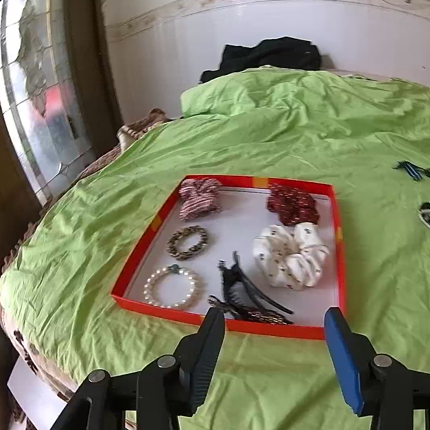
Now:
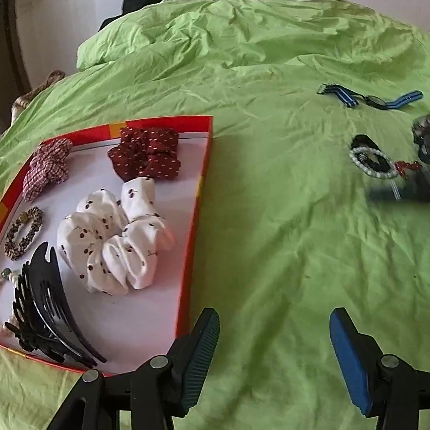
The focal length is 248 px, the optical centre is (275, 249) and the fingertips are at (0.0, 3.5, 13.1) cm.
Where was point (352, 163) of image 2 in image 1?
[420, 222]
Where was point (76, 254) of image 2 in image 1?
[270, 261]
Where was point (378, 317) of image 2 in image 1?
out of view
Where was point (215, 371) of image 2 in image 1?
[357, 329]
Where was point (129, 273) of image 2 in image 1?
[308, 276]
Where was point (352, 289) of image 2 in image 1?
[422, 297]
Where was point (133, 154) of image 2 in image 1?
[286, 205]
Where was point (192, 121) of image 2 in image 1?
[318, 186]
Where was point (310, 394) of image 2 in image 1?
[404, 345]
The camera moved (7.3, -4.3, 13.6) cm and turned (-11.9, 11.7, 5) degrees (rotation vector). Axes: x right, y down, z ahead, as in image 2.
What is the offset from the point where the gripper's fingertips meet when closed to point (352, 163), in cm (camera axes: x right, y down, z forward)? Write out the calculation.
Same point in image 1: (420, 222)
Lens distortion: too large to triangulate
Depth by eye ≈ 25.7 cm
Right of the camera ≈ 8.6 cm
Down from the camera ≈ -9.7 cm
Offset = (right, down, depth) − fingertips = (8.6, -9.7, 25.7) − (0.0, 3.5, 13.1) = (8.6, -13.2, 12.6) cm
Between the fingers? no
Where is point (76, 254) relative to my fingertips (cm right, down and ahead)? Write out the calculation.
Same point in image 1: (270, 261)
Lens distortion: too large to triangulate
Depth by eye ≈ 12.7 cm
Right of the camera ≈ -13.4 cm
Down from the camera ≈ 0.4 cm
Offset = (right, down, depth) − fingertips = (-13.4, 0.4, 12.7) − (0.0, 3.5, 13.1) = (-13.4, -3.1, -0.4) cm
Between the fingers? no
